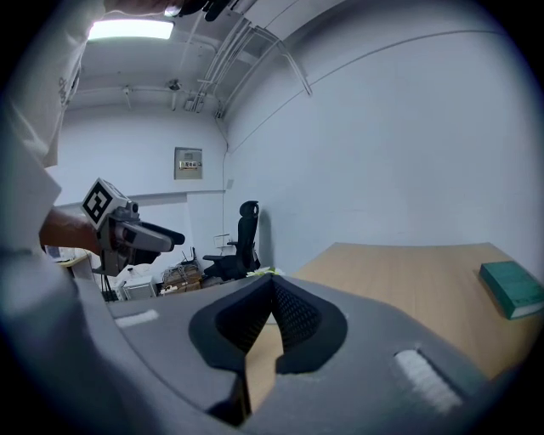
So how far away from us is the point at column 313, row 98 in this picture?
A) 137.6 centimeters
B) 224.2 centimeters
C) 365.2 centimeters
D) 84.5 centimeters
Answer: D) 84.5 centimeters
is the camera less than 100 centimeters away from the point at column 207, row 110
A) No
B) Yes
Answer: A) No
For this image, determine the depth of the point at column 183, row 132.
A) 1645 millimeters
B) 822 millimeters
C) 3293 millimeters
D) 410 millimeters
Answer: A) 1645 millimeters
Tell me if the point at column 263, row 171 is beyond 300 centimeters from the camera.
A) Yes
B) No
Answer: B) No
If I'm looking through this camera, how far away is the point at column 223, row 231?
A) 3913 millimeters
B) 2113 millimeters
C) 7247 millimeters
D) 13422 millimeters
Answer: B) 2113 millimeters
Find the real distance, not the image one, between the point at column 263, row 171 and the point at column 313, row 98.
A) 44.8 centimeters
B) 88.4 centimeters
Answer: B) 88.4 centimeters
